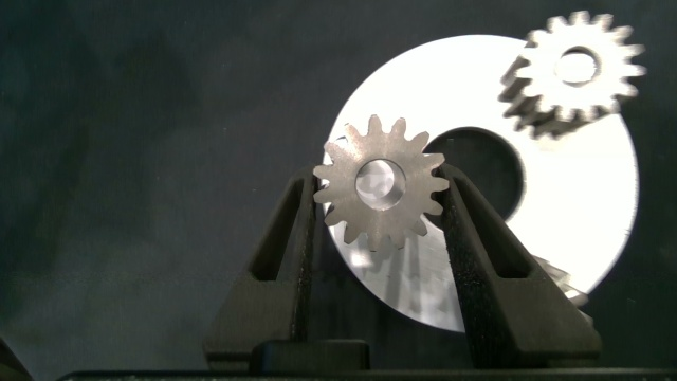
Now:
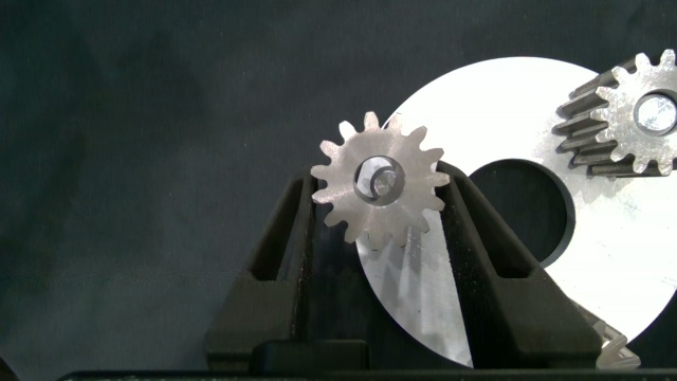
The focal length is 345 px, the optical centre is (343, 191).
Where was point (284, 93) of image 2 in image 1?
[259, 81]
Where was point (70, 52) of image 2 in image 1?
[74, 57]
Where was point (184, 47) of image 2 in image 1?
[172, 46]
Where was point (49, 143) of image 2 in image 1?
[54, 138]
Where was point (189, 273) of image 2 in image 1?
[177, 251]
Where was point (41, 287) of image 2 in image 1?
[44, 271]
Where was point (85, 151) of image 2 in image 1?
[85, 144]
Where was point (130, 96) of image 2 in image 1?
[125, 93]
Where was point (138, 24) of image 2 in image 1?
[132, 29]
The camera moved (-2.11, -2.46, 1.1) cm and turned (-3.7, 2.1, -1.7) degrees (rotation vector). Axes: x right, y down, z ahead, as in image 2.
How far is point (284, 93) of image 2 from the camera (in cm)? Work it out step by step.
Same point in image 1: (259, 81)
Lens distortion: small
Corrected for the turn = (259, 81) rotated by (3.7, -2.1, 1.7) degrees = (247, 52)
Shift in y = 52 − 93 = -41 px
Pixels from centre = 52 − 191 = -139 px
Depth = (focal length × move down − pixels from centre × move ahead) ÷ shift = (345 × (-2.46) − (-139) × 1.1) ÷ (-41) = (-848.7 − (-152.9)) ÷ (-41) = -695.8 ÷ (-41) = 17.0 cm
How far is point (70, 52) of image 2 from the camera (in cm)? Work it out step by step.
Same point in image 1: (74, 57)
Lens distortion: small
Corrected for the turn = (74, 57) rotated by (3.7, -2.1, 1.7) degrees = (49, 17)
Shift in y = 17 − 52 = -35 px
Pixels from centre = 17 − 191 = -174 px
Depth = (focal length × move down − pixels from centre × move ahead) ÷ shift = (345 × (-2.46) − (-174) × 1.1) ÷ (-35) = (-848.7 − (-191.4)) ÷ (-35) = -657.3 ÷ (-35) = 18.8 cm
